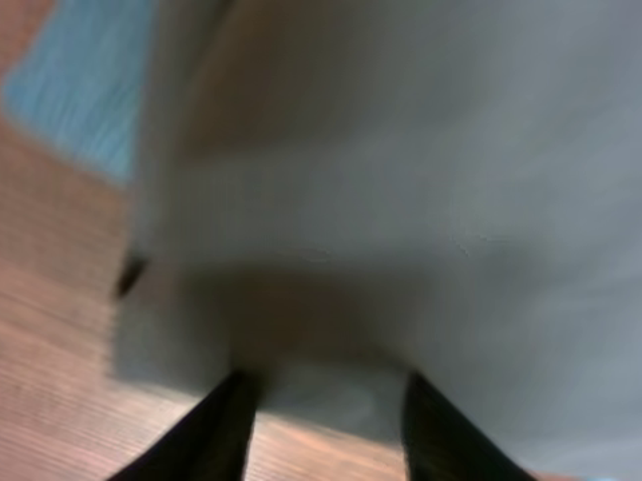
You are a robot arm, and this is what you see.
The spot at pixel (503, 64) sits 13.0 cm from the camera.
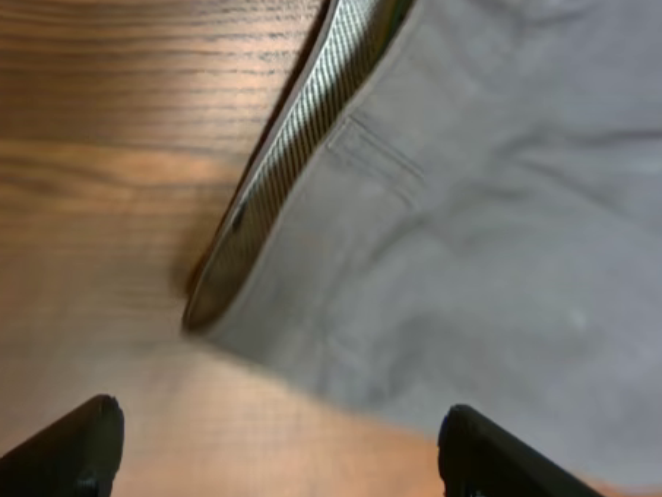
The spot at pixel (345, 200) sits 18.1 cm from the camera.
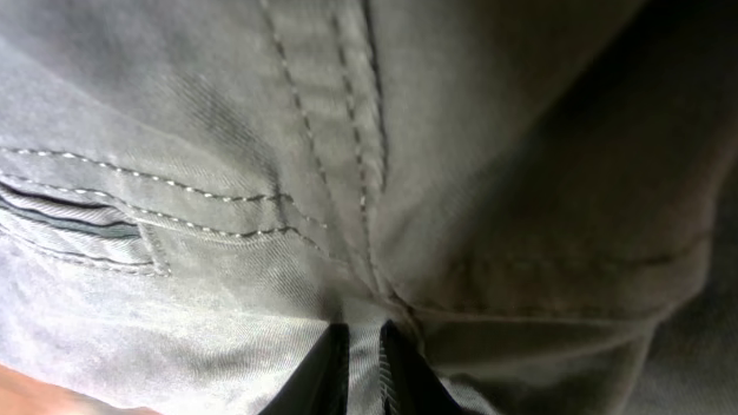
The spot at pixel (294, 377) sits 6.6 cm from the camera.
